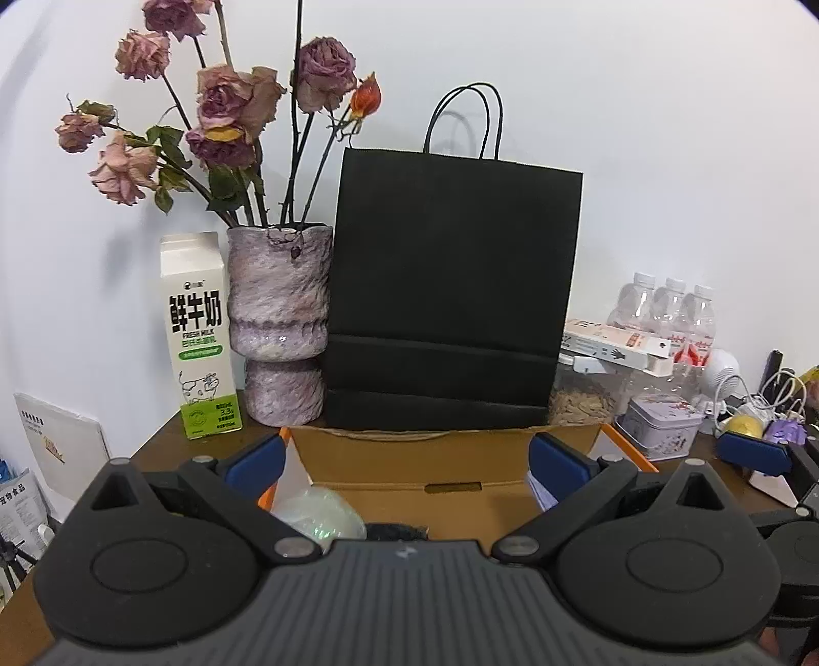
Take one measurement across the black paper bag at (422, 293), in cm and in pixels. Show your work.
True size ≈ 25.2 cm
Endpoints: (329, 286), (566, 305)
Size in pixels = √((566 − 329)² + (305 − 286)²) = 238 px
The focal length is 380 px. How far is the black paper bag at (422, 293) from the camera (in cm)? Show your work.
Depth = focal length × true size ÷ size in pixels = 380 × 25.2 ÷ 238 = 40.2 cm
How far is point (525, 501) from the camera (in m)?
0.349
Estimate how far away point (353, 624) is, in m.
0.041
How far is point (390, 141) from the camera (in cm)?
44.3
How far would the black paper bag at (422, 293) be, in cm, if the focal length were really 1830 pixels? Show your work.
Depth = focal length × true size ÷ size in pixels = 1830 × 25.2 ÷ 238 = 193.8 cm
